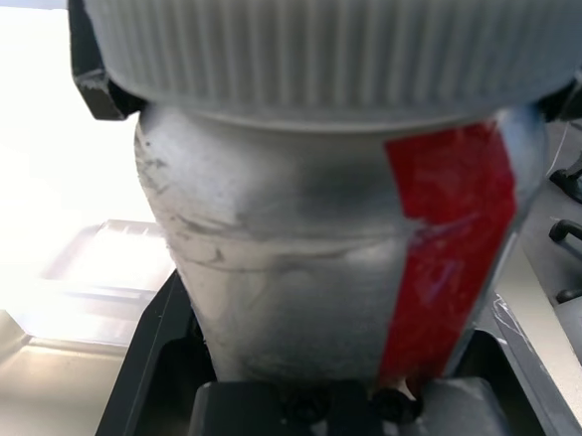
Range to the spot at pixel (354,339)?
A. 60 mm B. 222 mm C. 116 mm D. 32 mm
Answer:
A.
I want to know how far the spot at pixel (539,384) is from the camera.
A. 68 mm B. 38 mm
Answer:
A.
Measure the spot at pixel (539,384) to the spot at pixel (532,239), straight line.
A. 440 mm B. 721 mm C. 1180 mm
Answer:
C.
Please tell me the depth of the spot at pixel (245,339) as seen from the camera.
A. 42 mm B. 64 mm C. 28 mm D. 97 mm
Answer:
B.
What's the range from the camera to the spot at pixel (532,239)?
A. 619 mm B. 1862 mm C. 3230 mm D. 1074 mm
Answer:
D.
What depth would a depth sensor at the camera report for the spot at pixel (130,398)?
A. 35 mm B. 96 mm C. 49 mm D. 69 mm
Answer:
D.
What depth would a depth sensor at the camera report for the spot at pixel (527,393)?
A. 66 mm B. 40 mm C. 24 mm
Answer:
A.
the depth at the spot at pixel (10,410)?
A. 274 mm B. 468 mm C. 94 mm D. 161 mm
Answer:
D.
